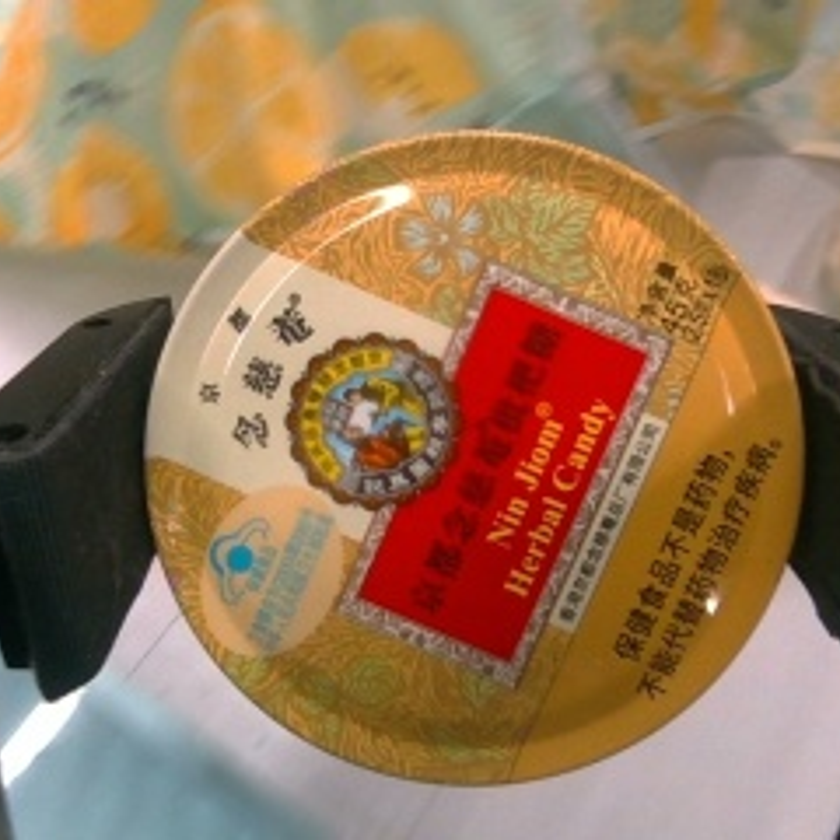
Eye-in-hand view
distance from camera to the small round yellow tin seen at (474, 425)? No need to be exact.
=> 7 centimetres
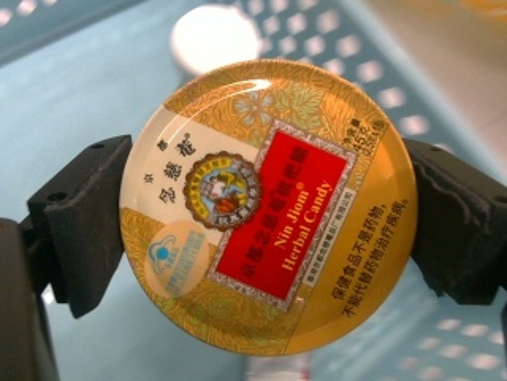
distance from camera to the small round yellow tin seen at (268, 196)? No need to be exact.
=> 7 centimetres
